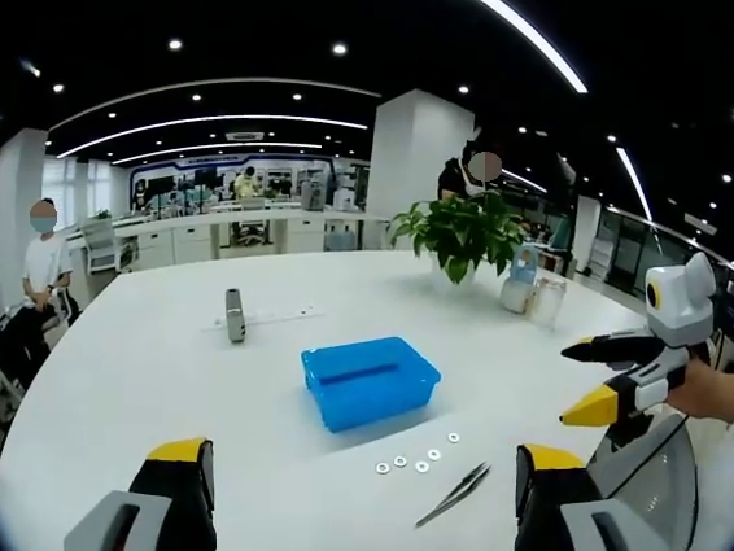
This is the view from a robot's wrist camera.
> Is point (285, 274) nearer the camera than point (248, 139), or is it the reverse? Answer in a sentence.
Point (285, 274) and point (248, 139) differ in depth, and the closer of them is point (285, 274).
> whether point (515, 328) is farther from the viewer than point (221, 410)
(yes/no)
yes
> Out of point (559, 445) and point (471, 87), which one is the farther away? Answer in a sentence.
Looking at point (559, 445) and point (471, 87), the one further back is point (471, 87).
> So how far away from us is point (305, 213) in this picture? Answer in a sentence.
The estimated depth of point (305, 213) from the camera is 2.887 meters.
